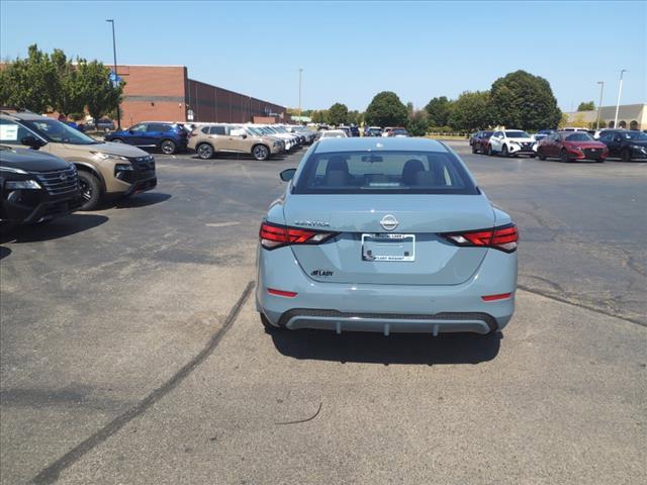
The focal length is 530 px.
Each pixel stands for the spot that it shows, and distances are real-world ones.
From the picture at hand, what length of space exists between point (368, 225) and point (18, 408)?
8.20ft

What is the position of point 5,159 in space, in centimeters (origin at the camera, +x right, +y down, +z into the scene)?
(-448, -118, 752)

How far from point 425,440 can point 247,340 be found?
1856mm

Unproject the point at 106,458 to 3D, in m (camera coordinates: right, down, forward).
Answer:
(-1.17, 1.16, 2.87)

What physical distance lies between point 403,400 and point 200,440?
4.29ft

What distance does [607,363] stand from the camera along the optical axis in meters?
4.02

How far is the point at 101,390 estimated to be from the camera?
358cm

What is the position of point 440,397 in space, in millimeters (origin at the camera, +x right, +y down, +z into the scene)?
(771, 1025, 3521)

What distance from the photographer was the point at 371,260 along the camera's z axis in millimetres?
3471

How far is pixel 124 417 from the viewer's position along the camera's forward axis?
326 centimetres

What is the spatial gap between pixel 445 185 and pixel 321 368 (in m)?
1.69

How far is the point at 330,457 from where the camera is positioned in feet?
9.52

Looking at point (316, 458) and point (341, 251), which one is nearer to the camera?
point (316, 458)

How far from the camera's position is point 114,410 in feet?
10.9

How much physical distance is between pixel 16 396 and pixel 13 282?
2.78 meters

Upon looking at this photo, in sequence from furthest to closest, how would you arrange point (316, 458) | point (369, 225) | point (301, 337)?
point (301, 337) > point (369, 225) > point (316, 458)

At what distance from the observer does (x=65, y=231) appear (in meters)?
8.46

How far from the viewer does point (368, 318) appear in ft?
11.5

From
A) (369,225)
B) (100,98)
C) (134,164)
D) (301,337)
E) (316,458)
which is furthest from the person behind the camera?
(100,98)

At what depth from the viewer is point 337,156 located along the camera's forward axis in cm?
452

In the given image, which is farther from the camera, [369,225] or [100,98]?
[100,98]

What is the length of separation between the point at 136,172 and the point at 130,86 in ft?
189

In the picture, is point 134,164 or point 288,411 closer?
point 288,411
